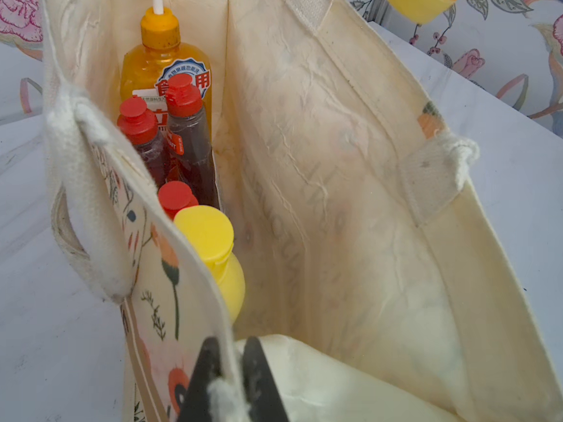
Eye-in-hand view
| point <543, 247> to point <193, 98> depth separation | 0.246m |
| point <543, 20> range from camera | 0.627m |
| nearer the camera, point <554, 1> or point <386, 265> | point <386, 265> |
| point <546, 83> depth value | 0.667m |
| depth of point <454, 31> | 0.743m |
